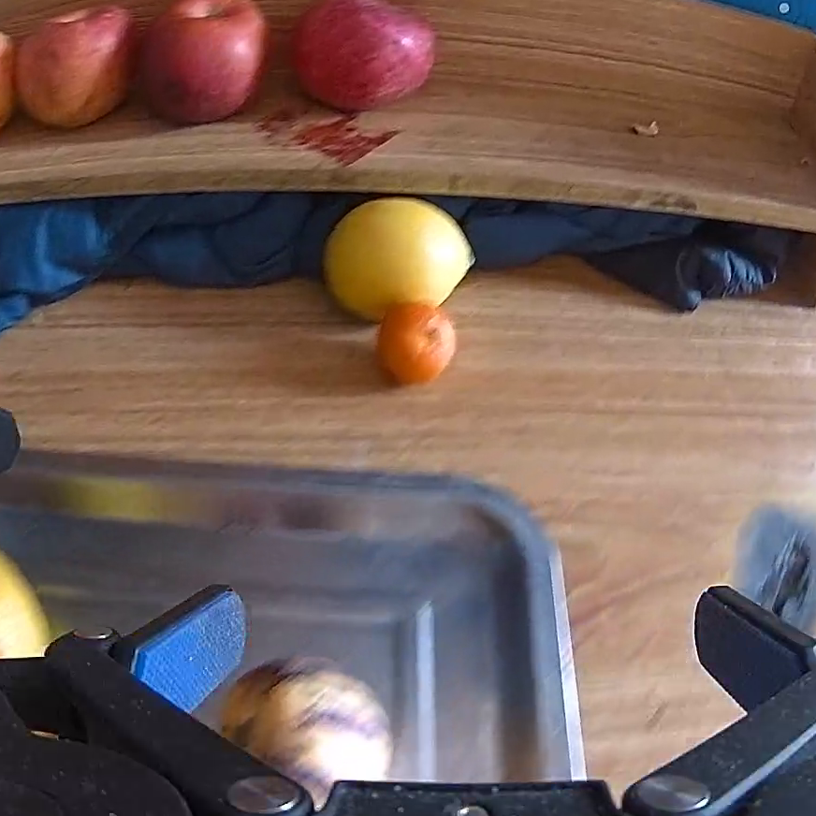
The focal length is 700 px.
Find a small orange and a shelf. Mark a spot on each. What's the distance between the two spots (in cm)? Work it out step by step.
Small orange: at (417, 342), depth ≈ 28.4 cm
Shelf: at (556, 117), depth ≈ 33.8 cm
Offset across the image ≈ 14.3 cm
Depth offset = 33.8 − 28.4 = 5.4 cm
Distance = √(offset across the image² + depth offset²) = √(14.3² + 5.4²) = 15.3 cm
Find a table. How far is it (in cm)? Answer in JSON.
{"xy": [649, 416], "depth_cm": 30.7}
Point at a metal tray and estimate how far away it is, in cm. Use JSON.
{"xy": [444, 575], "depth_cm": 24.5}
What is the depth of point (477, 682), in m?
0.22
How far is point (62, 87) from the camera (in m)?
0.26
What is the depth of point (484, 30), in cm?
33.6
